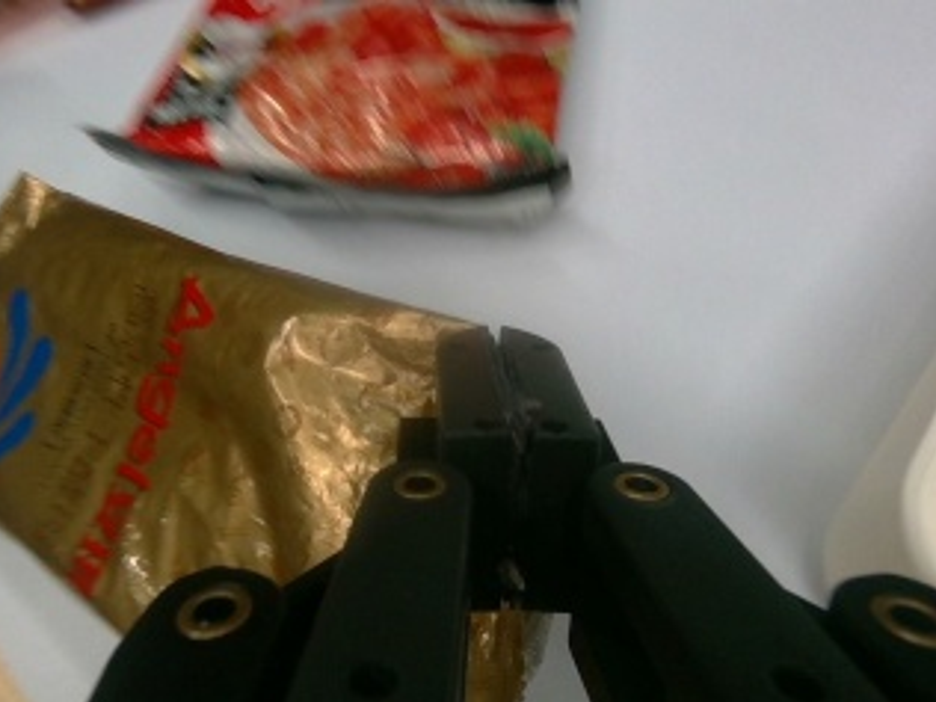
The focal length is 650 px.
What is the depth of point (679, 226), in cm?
21.8
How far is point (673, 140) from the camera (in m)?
0.238
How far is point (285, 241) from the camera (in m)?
0.225
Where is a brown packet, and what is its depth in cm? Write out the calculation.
Position in the image: (170, 392)
Edges: (101, 612), (228, 258)
Apparent span = sqrt((228 - 101)^2 + (612 - 258)^2) = 376 px
Physical span: about 7.1 cm
Distance from the camera = focal length * physical span / apparent span = 650 * 7.1 / 376 = 12.3 cm
